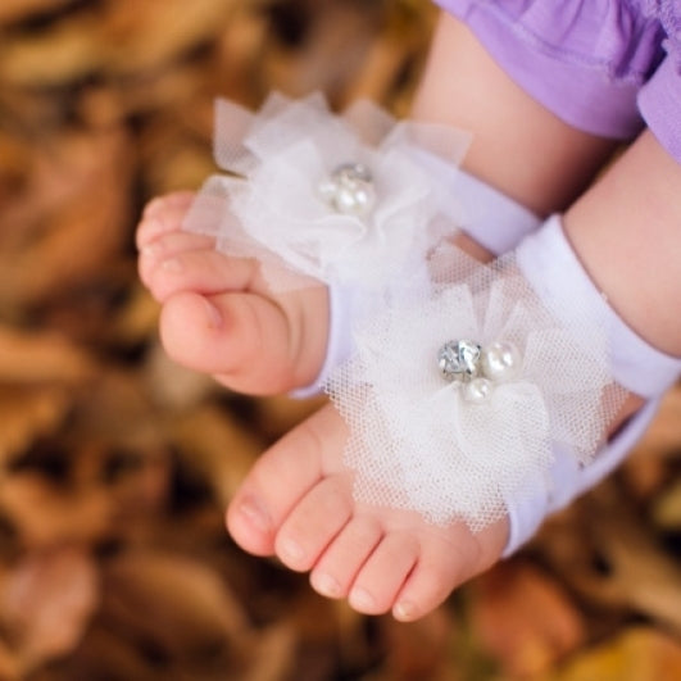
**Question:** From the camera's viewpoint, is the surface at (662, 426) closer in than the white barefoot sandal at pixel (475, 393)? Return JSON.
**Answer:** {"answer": false}

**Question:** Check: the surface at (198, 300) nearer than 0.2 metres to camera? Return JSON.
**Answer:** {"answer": false}

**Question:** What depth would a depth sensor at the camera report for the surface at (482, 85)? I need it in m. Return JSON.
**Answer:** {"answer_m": 0.382}

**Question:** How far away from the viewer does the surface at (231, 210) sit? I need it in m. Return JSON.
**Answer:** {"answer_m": 0.379}

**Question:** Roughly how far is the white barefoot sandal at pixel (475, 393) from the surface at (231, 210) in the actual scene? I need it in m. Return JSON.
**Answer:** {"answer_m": 0.073}

